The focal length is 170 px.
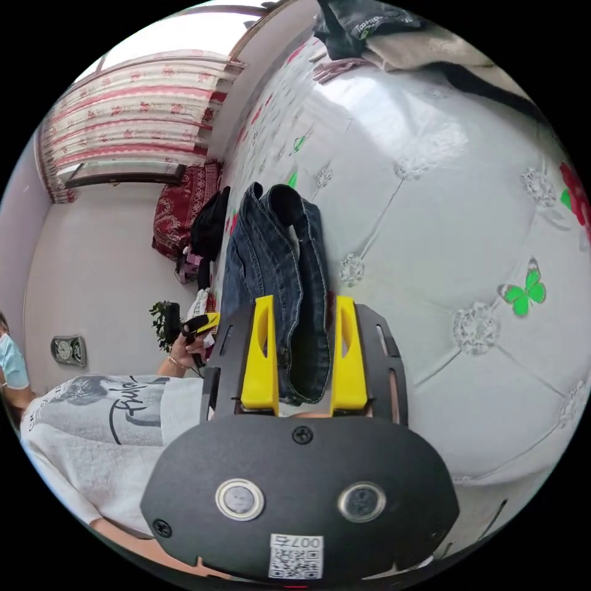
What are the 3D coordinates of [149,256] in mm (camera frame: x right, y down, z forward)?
(-1780, -560, 1661)

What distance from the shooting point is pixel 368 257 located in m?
0.163

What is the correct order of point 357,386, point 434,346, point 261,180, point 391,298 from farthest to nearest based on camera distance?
point 261,180
point 391,298
point 434,346
point 357,386

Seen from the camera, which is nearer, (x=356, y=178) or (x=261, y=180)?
(x=356, y=178)

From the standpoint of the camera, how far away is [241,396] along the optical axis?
61 mm

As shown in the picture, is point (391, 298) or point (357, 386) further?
point (391, 298)

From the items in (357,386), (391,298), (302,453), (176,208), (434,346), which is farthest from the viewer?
(176,208)

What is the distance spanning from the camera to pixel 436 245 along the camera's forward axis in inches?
4.18

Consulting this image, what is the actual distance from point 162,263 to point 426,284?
2.394m

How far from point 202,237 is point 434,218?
1064 millimetres

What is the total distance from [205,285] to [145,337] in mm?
1099

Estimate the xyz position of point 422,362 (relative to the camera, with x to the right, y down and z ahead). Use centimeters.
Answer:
(10.5, 5.0, 11.2)

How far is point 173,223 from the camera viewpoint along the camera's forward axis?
4.491ft

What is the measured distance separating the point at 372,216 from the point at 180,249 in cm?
182.5

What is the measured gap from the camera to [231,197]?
0.888 meters

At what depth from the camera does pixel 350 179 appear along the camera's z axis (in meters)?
0.177

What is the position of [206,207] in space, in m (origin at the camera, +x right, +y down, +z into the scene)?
(-0.561, -0.609, 0.946)

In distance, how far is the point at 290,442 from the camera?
42mm

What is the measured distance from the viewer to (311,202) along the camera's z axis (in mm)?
240

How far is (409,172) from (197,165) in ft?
7.864

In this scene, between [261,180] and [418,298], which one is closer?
[418,298]

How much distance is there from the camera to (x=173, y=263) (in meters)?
1.798

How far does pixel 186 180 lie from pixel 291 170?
6.530ft
